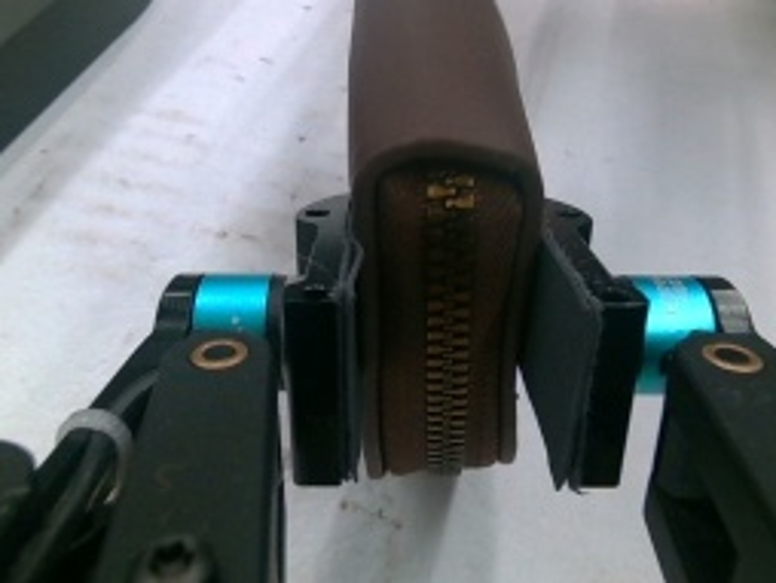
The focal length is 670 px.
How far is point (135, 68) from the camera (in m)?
0.230
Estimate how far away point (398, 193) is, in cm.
8.7
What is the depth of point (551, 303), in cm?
8.7
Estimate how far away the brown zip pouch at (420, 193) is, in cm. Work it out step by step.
Actual size: about 2.6 cm
Endpoints: (351, 197), (543, 188)
Size in the image = sqrt((543 - 351)^2 + (197 - 188)^2) = 192 px
Distance = focal length * actual size / size in the image = 670 * 2.6 / 192 = 9.1 cm
